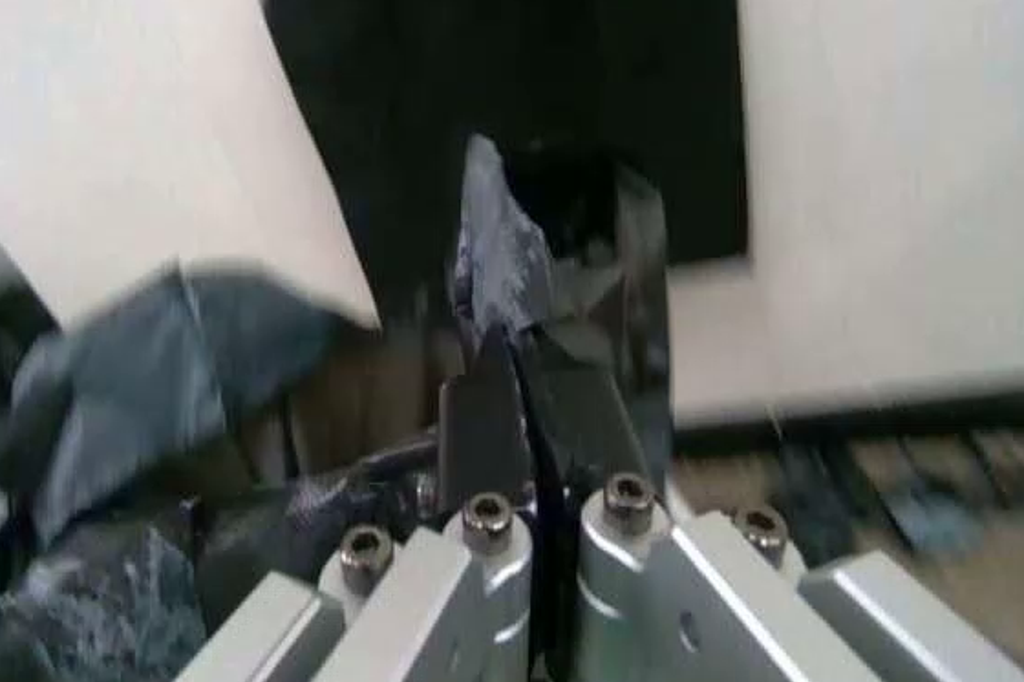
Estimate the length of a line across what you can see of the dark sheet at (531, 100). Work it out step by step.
Actual size ≈ 31.2 cm
Edges: (302, 112), (740, 91)
Apparent size = √((740 - 302)² + (112 - 91)²) = 439 px
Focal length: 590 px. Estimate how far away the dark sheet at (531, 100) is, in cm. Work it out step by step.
Distance = focal length · actual size / apparent size = 590 · 31.2 / 439 = 41.9 cm
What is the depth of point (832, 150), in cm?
40.7
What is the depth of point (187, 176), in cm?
55.6
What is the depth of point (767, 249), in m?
0.458
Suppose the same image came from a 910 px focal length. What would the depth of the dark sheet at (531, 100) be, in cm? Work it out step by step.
Distance = focal length · actual size / apparent size = 910 · 31.2 / 439 = 64.7 cm
